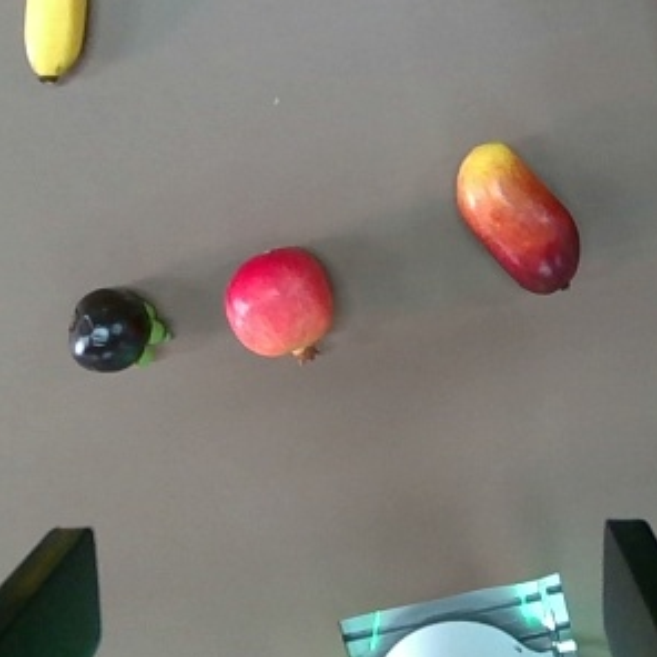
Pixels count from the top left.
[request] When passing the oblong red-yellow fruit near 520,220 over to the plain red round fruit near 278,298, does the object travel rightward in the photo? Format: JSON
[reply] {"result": "no"}
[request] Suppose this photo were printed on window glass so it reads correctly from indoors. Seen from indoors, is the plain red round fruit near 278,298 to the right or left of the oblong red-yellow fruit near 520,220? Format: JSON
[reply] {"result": "left"}
